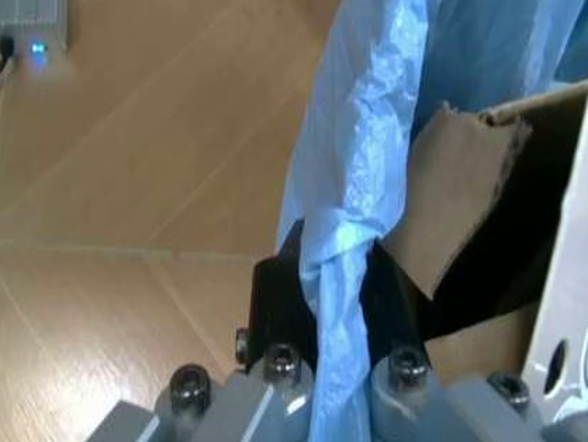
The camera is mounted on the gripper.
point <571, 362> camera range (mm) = 78
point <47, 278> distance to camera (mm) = 526
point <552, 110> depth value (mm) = 114
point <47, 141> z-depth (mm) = 572
